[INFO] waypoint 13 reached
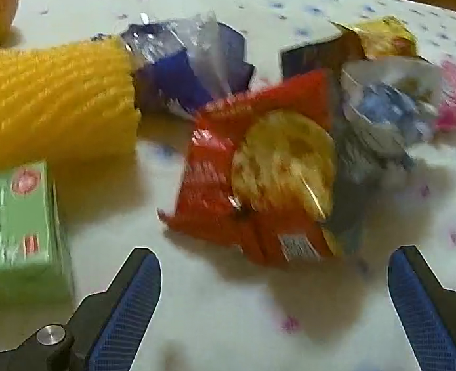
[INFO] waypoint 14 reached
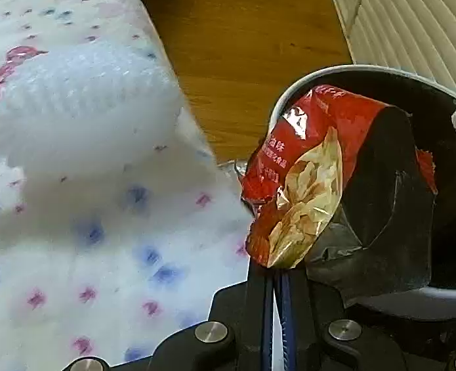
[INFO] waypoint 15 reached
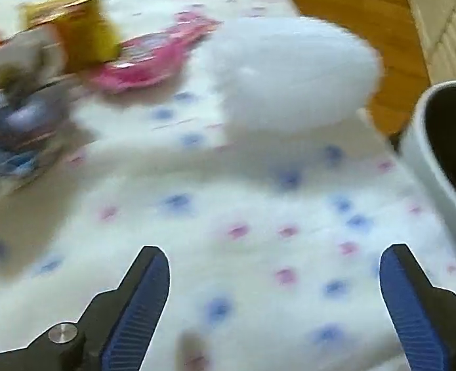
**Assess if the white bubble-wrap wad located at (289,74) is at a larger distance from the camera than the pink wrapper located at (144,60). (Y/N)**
N.

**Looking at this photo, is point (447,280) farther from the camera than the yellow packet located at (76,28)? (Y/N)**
N.

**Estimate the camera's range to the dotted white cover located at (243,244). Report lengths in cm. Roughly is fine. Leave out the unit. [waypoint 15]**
18

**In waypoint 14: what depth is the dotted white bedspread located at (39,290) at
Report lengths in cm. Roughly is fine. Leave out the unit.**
16

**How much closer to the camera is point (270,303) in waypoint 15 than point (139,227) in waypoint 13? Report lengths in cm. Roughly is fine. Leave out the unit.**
3

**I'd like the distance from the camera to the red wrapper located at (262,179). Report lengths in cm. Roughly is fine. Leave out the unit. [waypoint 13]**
16

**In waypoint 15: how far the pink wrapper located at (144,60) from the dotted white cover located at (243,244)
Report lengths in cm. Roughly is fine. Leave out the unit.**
12

